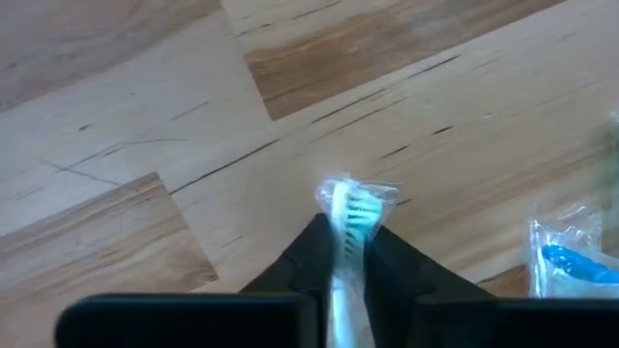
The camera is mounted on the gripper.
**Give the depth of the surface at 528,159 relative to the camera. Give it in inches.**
4.3 in

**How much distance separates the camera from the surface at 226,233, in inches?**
4.1 in

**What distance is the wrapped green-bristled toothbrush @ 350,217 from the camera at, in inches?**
3.8 in

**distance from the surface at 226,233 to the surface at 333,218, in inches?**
1.4 in

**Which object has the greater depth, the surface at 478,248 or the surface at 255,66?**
the surface at 478,248

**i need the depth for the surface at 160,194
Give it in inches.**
3.8 in

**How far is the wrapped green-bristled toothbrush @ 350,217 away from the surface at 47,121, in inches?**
3.6 in

